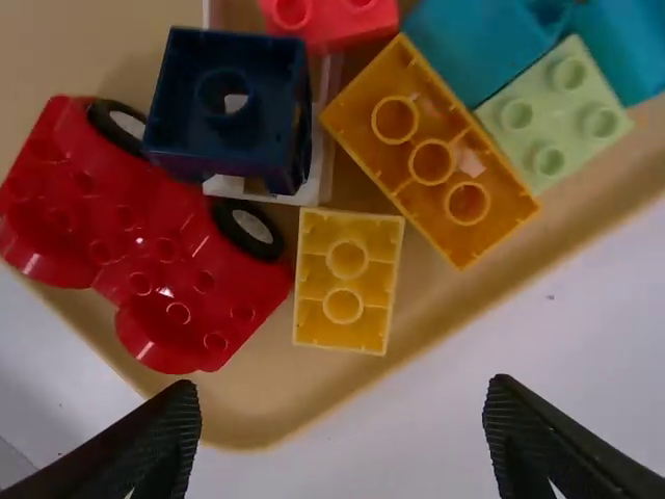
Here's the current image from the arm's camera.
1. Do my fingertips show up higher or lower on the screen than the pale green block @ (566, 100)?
In the picture, the fingertips appear lower than the pale green block @ (566, 100).
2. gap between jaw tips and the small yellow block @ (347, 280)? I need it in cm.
approx 4.5 centimetres
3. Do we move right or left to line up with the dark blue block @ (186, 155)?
That's left.
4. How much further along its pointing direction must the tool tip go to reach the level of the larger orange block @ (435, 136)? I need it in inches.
Something like 2.0 inches.
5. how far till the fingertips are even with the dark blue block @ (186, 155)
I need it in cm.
Still 2.4 centimetres.
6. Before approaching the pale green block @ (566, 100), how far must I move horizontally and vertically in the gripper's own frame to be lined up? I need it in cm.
It's 6.1 centimetres right and 6.2 centimetres up in the gripper's frame.
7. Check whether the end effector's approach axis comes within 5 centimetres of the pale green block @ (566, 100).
No.
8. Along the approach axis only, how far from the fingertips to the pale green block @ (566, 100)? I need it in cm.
4.6 centimetres forward.
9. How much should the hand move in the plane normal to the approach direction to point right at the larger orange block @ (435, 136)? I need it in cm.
You'd move 2.7 centimetres right and 5.1 centimetres up.
